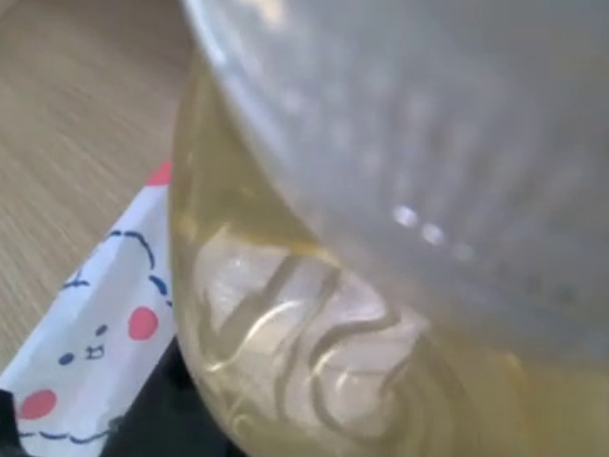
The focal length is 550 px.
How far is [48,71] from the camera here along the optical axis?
484 millimetres

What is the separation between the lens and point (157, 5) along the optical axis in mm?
468

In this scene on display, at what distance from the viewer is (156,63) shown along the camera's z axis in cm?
42.3

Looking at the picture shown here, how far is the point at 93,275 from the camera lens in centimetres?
19.0

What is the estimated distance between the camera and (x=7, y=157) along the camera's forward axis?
0.439 m

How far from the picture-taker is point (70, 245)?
35.5cm

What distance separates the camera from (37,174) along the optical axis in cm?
41.1

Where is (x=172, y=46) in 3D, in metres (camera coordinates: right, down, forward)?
(-0.096, -0.135, 0.425)

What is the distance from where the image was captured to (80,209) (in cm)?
36.9

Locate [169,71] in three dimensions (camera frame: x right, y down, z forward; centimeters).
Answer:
(-9.5, -11.2, 40.9)

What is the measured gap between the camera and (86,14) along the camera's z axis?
511 millimetres

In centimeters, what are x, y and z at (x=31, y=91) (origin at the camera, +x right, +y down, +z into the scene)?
(-22.0, -11.1, 47.7)
